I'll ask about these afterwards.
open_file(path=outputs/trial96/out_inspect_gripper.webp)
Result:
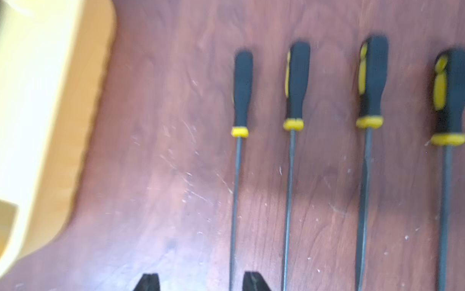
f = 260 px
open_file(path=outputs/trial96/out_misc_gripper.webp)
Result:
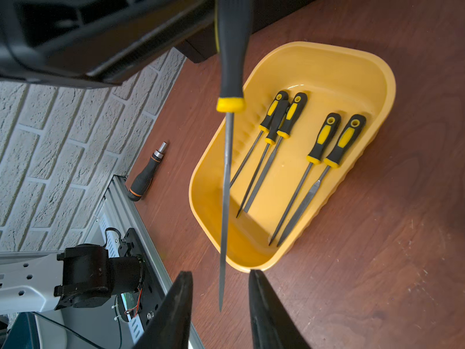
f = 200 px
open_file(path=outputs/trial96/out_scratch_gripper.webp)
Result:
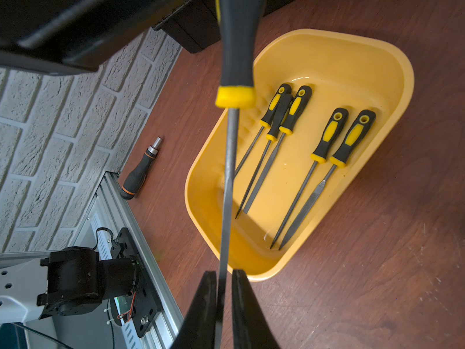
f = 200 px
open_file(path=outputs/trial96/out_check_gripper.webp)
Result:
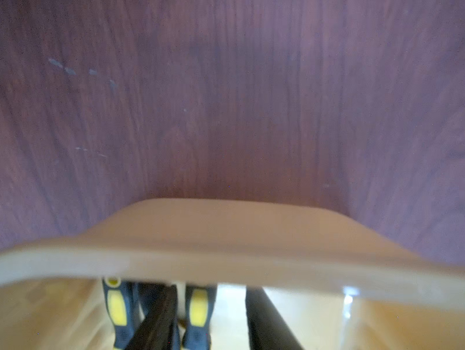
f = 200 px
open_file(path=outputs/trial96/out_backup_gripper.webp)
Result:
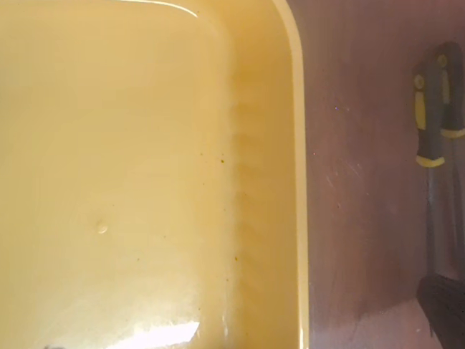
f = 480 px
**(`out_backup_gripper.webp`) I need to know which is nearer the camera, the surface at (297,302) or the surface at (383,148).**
surface at (297,302)

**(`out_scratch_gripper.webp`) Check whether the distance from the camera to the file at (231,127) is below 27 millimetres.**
Nope.

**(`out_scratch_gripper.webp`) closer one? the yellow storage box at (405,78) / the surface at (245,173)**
yellow storage box at (405,78)

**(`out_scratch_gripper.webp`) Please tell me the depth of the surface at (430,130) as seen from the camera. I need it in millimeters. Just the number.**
189

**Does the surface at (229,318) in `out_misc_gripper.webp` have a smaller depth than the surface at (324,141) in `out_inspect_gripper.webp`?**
Nope.

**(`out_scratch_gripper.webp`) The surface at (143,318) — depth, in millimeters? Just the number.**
336

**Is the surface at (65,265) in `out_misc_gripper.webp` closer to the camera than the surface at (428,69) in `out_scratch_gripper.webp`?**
Nope.

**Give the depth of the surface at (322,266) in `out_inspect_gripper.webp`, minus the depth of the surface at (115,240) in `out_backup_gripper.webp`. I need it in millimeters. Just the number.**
-71

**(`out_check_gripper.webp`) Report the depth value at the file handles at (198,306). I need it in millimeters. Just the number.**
97

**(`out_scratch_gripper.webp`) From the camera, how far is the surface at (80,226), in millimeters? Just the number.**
597

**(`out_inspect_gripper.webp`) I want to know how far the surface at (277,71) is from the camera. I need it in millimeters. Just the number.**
207

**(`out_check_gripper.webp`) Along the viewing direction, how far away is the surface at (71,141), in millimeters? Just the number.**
93

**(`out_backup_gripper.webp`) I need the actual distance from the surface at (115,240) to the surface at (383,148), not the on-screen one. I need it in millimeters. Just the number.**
172

